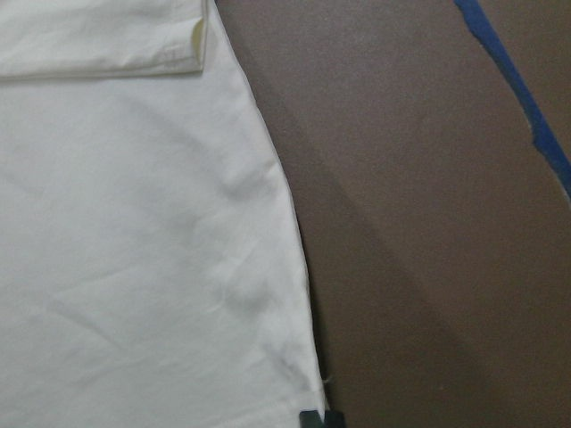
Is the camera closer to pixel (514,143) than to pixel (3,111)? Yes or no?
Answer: yes
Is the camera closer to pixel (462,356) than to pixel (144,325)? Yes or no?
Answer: yes
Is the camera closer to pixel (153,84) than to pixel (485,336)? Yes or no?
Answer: no
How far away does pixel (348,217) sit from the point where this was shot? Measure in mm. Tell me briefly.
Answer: Close to 204 mm.
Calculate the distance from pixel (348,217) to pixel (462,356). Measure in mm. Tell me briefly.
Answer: approx 81 mm
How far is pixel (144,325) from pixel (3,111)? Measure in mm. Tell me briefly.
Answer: Just about 167 mm.
